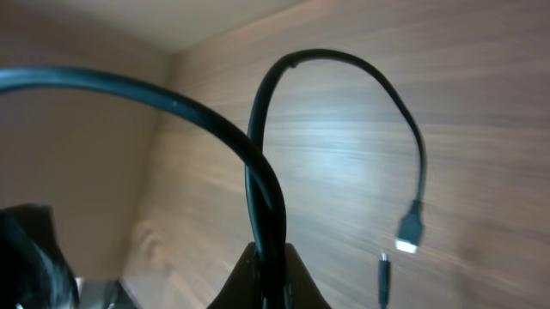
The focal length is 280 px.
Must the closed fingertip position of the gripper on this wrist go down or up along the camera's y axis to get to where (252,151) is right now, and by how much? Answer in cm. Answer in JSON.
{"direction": "up", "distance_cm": 3.5}

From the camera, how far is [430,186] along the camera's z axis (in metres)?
0.309

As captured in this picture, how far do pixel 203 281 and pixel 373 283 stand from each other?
38.8cm

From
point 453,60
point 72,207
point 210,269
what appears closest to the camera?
point 453,60

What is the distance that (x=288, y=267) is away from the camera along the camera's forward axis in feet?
0.239

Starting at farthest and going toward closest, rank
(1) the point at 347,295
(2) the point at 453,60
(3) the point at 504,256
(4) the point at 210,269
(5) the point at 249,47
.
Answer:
(5) the point at 249,47 > (4) the point at 210,269 > (1) the point at 347,295 > (2) the point at 453,60 > (3) the point at 504,256

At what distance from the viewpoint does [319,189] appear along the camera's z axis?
417 millimetres

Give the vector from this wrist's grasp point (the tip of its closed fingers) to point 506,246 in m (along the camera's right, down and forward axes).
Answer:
(0.217, 0.051, 0.160)

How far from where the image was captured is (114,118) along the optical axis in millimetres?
867

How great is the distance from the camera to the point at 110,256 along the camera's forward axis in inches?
35.53

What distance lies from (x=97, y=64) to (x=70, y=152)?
0.884 feet

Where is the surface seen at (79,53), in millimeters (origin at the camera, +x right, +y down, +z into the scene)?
(-550, -287, 788)

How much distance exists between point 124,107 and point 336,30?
72.0 cm

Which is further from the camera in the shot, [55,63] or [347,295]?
[55,63]

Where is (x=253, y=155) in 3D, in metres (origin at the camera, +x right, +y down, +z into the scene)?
(-0.005, 0.001, 0.077)

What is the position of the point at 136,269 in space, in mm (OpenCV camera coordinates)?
(-423, 359, 861)

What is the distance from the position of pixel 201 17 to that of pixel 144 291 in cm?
75.7

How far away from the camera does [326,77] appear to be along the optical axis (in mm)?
445

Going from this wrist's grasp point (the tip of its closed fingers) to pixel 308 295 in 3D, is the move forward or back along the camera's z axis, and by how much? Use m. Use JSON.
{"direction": "back", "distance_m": 0.035}

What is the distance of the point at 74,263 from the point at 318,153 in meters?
0.852

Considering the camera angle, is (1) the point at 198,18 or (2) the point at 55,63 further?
(2) the point at 55,63

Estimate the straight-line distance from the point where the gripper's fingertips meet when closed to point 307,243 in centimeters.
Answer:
34.0

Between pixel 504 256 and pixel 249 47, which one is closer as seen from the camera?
pixel 504 256

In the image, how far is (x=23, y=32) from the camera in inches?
27.90

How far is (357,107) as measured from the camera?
0.395 metres

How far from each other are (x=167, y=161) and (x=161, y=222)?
17.8 cm

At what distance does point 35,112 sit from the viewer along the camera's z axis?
2.419 feet
